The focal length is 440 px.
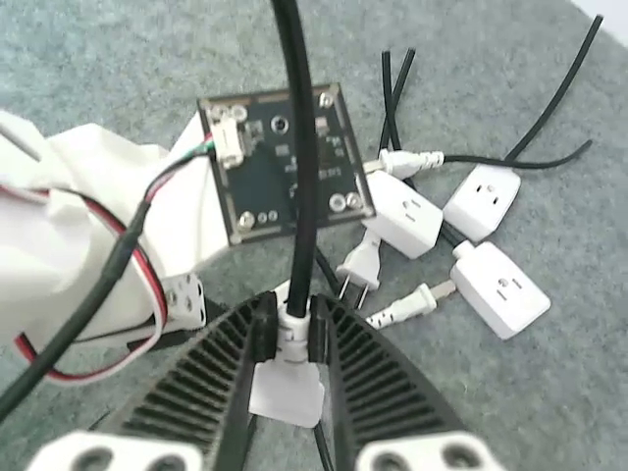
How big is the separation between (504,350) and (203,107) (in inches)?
8.86

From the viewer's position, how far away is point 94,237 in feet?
0.385

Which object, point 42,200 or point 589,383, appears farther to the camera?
point 589,383

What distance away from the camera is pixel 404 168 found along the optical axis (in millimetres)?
261

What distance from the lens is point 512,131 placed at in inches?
12.15

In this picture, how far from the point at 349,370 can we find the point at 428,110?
0.807ft

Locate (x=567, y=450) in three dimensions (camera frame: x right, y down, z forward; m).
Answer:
(0.136, 0.120, 0.246)

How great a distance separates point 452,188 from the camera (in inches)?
11.36

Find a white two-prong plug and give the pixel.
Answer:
(287, 386)

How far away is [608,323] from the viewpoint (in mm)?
274

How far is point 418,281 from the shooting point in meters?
0.266

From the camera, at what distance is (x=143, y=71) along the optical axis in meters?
0.284

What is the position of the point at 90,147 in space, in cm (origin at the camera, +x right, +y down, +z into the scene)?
(-7.0, -2.7, 13.3)

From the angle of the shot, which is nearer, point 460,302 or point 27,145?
point 27,145

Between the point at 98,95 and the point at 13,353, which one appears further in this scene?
the point at 98,95

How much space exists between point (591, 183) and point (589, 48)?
0.118m

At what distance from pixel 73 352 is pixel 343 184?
0.192 m

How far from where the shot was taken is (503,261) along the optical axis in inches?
10.02
